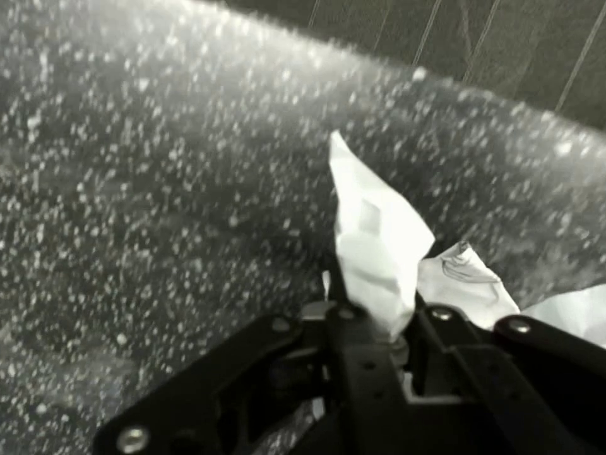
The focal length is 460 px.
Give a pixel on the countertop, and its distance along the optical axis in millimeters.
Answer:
(67, 208), 175 millimeters

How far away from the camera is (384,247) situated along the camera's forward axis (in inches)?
5.41

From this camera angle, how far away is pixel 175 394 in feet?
0.307

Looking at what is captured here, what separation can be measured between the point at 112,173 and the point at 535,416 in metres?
0.152

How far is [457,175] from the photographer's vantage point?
16.6 cm

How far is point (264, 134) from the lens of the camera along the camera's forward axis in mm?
165

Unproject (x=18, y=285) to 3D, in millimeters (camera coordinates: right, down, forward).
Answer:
(-116, 24, 183)

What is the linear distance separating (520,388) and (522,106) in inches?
4.08

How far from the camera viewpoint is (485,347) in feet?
0.349

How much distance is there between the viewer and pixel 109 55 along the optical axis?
0.161 meters

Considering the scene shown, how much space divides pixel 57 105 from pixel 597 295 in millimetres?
208

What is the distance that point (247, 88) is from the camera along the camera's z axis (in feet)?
0.531

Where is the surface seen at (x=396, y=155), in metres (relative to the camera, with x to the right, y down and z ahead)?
(0.033, -0.025, 0.165)

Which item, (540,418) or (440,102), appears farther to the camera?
(440,102)

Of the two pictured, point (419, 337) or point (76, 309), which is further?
point (76, 309)

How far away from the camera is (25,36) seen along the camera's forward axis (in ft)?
0.527

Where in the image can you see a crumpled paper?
(379, 240)

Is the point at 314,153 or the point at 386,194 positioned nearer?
the point at 386,194

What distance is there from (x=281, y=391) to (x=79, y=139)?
119 millimetres
